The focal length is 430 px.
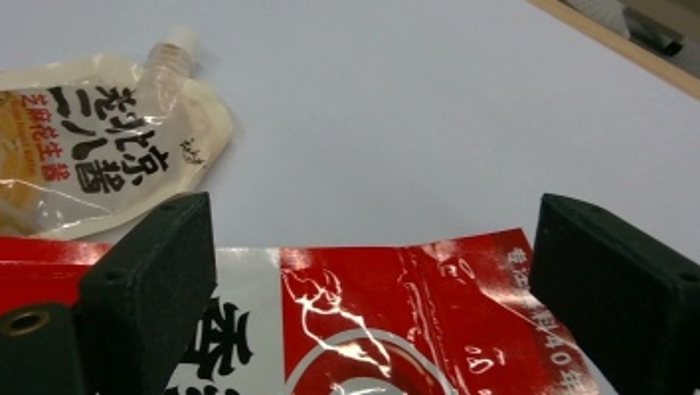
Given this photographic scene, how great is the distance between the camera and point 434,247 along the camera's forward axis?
0.179m

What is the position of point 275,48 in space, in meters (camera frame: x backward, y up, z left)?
(-0.246, 0.087, 0.043)

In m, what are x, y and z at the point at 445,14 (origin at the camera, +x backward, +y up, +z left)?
(-0.315, 0.135, -0.070)

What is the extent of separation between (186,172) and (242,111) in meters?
0.052

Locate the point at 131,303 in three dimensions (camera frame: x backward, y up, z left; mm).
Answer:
(-62, -15, 32)

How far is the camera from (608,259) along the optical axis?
8.0 cm

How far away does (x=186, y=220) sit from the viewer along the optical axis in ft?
0.270

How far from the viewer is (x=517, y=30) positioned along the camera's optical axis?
0.325 m

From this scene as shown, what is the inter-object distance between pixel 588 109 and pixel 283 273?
232mm

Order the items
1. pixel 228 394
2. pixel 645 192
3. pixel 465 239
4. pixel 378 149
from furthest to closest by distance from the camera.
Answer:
pixel 645 192 > pixel 378 149 > pixel 465 239 > pixel 228 394

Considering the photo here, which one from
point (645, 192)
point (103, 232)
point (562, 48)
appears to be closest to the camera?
point (103, 232)

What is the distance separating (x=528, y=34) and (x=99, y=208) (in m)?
0.311

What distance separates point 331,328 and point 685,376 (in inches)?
4.07

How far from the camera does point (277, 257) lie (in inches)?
6.52

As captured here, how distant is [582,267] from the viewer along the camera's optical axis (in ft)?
0.283

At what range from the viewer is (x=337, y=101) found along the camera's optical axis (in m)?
0.230

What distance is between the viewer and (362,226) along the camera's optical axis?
7.30 inches

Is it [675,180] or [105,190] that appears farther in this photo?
[675,180]

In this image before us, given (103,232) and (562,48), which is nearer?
(103,232)

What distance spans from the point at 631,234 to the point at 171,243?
8.5cm

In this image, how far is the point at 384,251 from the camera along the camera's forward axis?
176 mm

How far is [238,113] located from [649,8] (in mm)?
1344

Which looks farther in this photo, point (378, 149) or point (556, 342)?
point (378, 149)
